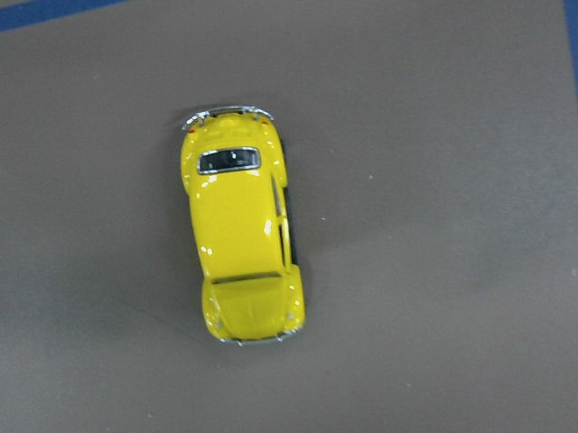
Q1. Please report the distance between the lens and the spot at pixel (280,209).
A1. roughly 18.5 centimeters

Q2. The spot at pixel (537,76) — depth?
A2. roughly 20.7 centimeters

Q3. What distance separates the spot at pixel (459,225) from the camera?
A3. roughly 21.6 centimeters

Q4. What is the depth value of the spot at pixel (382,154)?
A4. roughly 21.1 centimeters

